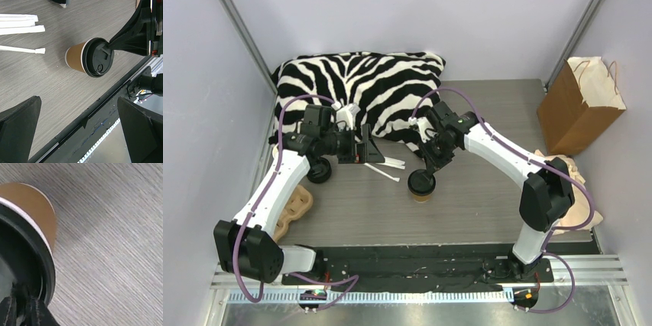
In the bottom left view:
Operator: How much farther off is pixel (124, 224) than pixel (51, 317)? No need to be exact.
Robot: 136mm.
Operator: camera to pixel (36, 241) distance pls
No need to be exact.
Robot: 148mm.
Operator: Estimate the camera's range to pixel (9, 224). No need to be exact.
Robot: 142mm.
Operator: Could you estimate how far pixel (95, 199) is from the camera? No need to be exact.
Robot: 240mm.
Operator: Pixel (25, 186) closer than pixel (143, 281)?
Robot: Yep.
